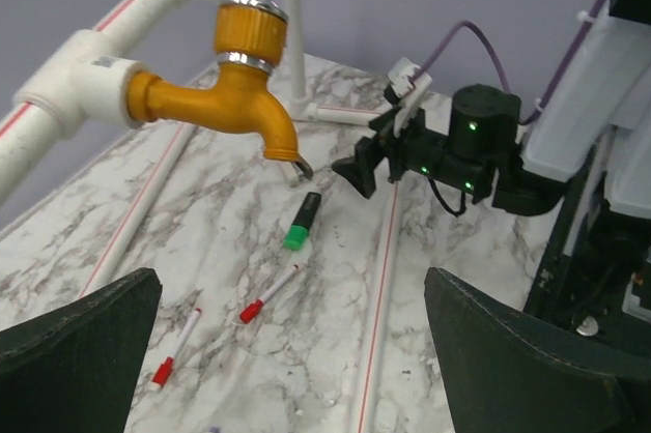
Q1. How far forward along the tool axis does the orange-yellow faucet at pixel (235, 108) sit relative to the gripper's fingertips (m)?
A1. 0.12 metres

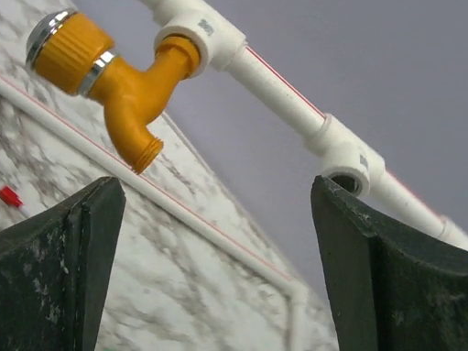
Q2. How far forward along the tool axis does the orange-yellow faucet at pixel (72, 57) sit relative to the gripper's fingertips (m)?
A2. 0.07 metres

